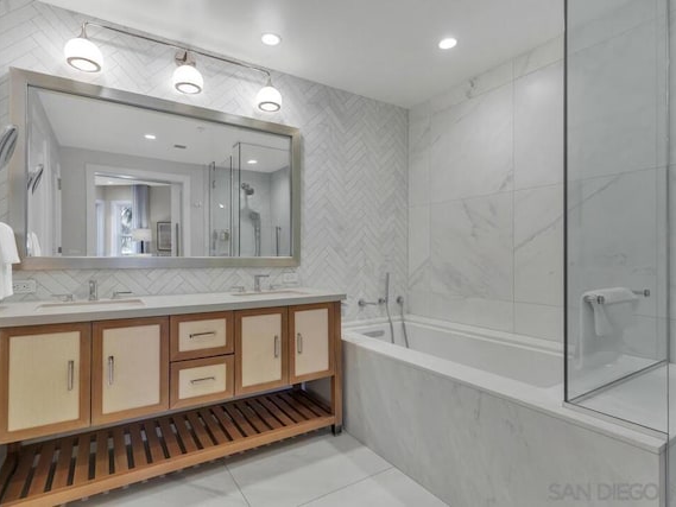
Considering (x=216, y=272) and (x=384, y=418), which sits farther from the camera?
(x=216, y=272)

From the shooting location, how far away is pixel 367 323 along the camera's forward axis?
3.14 meters

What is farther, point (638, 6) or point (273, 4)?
point (273, 4)

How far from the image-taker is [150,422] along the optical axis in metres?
2.27

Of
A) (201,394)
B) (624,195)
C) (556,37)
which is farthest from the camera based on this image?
(556,37)

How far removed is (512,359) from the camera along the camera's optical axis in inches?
97.7

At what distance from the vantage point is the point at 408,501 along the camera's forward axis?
1.70 m

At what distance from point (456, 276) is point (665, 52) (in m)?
1.84

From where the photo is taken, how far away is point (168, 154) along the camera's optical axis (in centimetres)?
237

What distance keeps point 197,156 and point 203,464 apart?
1863mm

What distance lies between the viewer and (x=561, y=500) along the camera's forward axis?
4.21 ft

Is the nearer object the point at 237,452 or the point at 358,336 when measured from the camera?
the point at 237,452

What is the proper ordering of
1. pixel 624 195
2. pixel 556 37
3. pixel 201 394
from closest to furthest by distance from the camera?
pixel 624 195 → pixel 201 394 → pixel 556 37

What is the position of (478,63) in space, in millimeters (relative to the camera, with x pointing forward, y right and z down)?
(2682, 1017, -1381)

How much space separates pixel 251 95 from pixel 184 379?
76.5 inches

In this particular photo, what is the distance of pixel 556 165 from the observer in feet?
7.79

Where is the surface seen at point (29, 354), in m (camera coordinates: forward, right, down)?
(1.50, -1.26, 0.41)

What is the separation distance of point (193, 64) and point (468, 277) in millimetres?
2459

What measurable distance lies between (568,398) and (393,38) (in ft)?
7.29

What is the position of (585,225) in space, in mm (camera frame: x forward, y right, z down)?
(1497, 1001, -116)

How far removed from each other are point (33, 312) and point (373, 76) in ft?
8.49

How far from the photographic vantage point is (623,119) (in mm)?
1523

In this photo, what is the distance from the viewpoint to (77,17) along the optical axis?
2099mm
